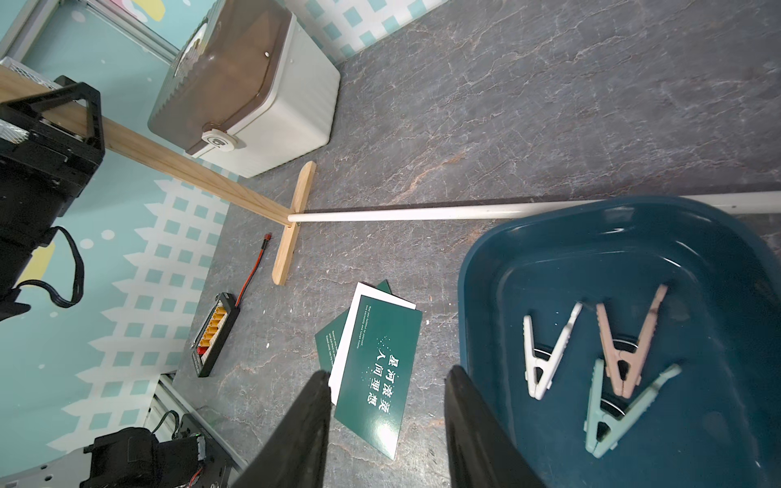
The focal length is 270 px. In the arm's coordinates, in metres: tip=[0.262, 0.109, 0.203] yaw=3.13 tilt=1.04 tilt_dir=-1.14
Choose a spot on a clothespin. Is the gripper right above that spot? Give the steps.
Clothespin: pixel (538, 387)
Spot straight below the gripper: (519, 382)
Gap right in the image ~ 0.015 m
Gap up in the image ~ -0.003 m
Image right, in the arm's axes = (cos(yaw), sin(yaw)) = (cos(3.13), sin(3.13)) = (-1.000, 0.012)
Image up, in the arm's axes = (-sin(yaw), cos(yaw)) = (-0.012, -1.000)
Move = gap right * image right + gap up * image up = 0.015 * (-1.000, 0.012) + (-0.003) * (-0.012, -1.000) = (-0.015, 0.003) m
New position = tip + move = (0.262, 0.109) + (-0.015, 0.003) = (0.247, 0.112) m
Length of the move = sqrt((-0.015)**2 + 0.003**2) = 0.015 m
Lined up (within 0.02 m)? 0.015 < 0.02, so yes
